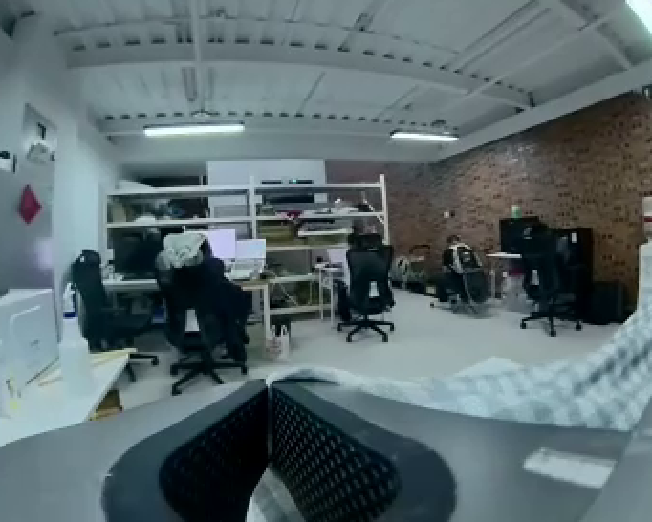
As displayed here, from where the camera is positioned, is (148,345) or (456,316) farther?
(456,316)

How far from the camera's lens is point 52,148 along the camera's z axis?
4.704 feet

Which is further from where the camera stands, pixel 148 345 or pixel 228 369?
pixel 148 345

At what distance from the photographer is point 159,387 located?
6.336 ft

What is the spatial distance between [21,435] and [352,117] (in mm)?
4526

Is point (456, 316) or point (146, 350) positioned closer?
point (146, 350)

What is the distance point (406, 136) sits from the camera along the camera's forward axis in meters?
3.803

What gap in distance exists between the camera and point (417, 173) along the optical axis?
228.17 inches

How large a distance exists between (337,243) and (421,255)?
271.5 cm

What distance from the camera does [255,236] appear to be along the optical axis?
138.53 inches

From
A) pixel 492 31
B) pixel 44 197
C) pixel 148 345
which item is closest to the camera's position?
pixel 44 197

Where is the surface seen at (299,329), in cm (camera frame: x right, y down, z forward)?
(-30.3, 82.8, 343.4)

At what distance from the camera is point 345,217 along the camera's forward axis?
410.1 centimetres

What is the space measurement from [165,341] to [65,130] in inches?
93.93

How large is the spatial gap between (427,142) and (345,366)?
432.9 centimetres

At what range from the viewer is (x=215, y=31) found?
1.778 metres

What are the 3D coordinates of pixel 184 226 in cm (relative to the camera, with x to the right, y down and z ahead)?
(-167.4, -39.6, 312.6)

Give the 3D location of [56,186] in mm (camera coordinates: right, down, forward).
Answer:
(-2046, -545, 1548)

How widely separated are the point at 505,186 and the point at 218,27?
4.316 m

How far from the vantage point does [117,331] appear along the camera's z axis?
193.8 centimetres

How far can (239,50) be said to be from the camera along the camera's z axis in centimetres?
200.5

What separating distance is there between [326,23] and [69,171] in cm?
252.1

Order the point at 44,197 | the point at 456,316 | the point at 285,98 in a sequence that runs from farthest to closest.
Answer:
the point at 456,316 > the point at 285,98 > the point at 44,197
